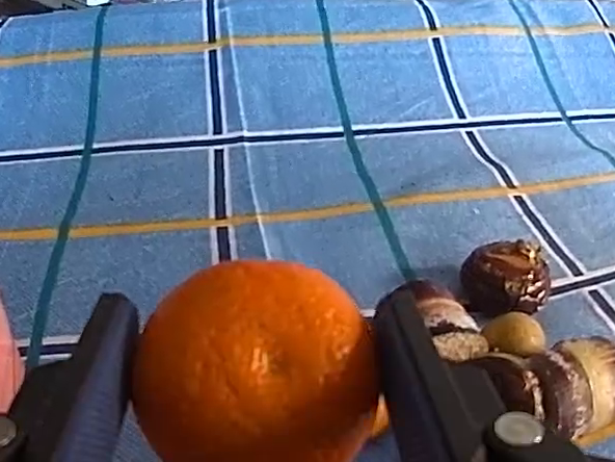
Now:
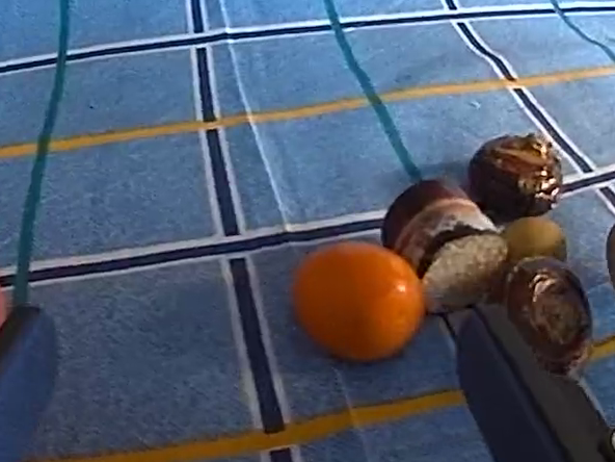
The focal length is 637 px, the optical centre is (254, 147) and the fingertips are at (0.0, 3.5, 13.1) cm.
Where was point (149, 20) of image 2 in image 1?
[171, 119]
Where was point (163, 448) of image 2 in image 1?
out of view
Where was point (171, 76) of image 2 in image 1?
[189, 174]
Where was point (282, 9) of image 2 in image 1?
[297, 115]
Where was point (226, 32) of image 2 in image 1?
[244, 135]
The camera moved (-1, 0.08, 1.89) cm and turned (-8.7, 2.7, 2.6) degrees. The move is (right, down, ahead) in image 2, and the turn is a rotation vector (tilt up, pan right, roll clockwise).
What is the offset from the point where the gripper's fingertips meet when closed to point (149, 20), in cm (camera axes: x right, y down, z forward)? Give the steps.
In image 1: (171, 119)
Lens distortion: too large to triangulate
Estimated depth ≈ 35.8 cm
Right of the camera ≈ -6.1 cm
Down from the camera ≈ -7.3 cm
Offset = (right, down, depth) - fingertips = (-6.1, -7.3, 35.8) - (0.0, 3.5, 13.1) = (-6.1, -10.8, 22.7) cm
Would closing now pinch that exact spot? no
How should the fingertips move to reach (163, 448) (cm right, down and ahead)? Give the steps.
In image 1: out of view, so can't triangulate
Estimated depth ≈ 16.0 cm
Right of the camera ≈ -2.5 cm
Down from the camera ≈ 8.3 cm
Offset = (right, down, depth) - fingertips = (-2.5, 8.3, 16.0) - (0.0, 3.5, 13.1) = (-2.5, 4.8, 2.9) cm
Would closing now pinch that exact spot? no
